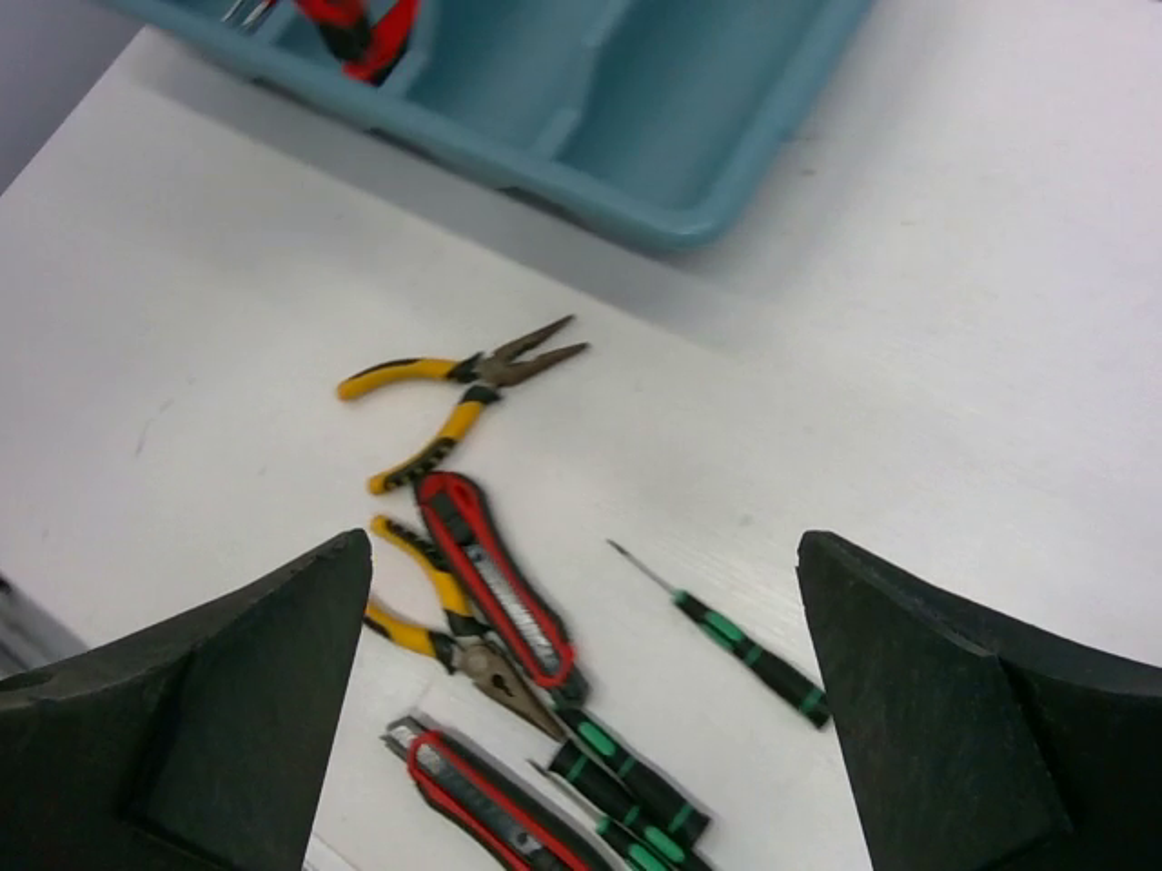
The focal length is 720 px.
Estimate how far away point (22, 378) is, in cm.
50.7
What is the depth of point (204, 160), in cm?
54.0
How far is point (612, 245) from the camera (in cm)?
46.0
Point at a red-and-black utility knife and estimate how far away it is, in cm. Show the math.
Position in the image: (454, 503)
Edges: (432, 474), (573, 705)
Size in the image = sqrt((573 - 432)**2 + (705 - 474)**2) = 271 px
Actual size ~ 15.2 cm
Distance = focal length * actual size / size in the image = 720 * 15.2 / 271 = 40.4 cm
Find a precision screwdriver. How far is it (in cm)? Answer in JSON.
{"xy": [772, 670], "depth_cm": 35.9}
